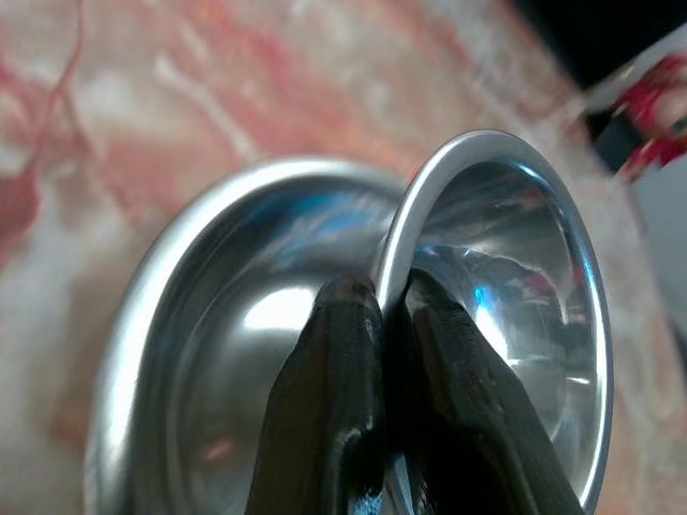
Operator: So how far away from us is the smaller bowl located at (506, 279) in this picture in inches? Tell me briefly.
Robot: Looks like 6.6 in.
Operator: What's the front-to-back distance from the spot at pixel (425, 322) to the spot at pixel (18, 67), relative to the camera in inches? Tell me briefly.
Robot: The gap is 2.6 in.
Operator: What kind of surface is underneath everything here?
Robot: A marble-patterned surface
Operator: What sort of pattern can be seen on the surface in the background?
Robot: It has a marbled pattern of reddish, pink and cream swirls.
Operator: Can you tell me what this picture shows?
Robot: A dark two-fingered gripper is pinching the rim of a shiny metal bowl, with another metal bowl beside it on a mottled surface.
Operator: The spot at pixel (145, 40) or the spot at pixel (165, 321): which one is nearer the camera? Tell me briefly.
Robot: It's the spot at pixel (165, 321).
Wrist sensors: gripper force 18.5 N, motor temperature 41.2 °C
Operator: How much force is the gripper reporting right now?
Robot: The gripper force reading is 18.5 N.
